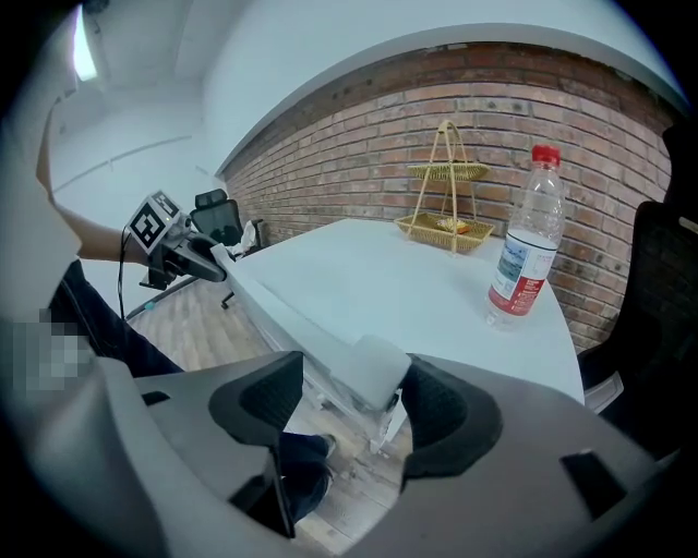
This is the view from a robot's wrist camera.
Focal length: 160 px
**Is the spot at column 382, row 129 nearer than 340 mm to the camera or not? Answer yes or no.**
no

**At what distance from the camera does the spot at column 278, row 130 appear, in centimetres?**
about 85.6 cm

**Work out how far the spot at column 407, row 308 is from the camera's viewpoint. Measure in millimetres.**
about 241 mm

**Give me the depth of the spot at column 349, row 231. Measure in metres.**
about 0.628 m

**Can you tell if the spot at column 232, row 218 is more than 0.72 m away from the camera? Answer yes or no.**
yes

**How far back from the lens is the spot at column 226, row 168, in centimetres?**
about 164.6 cm

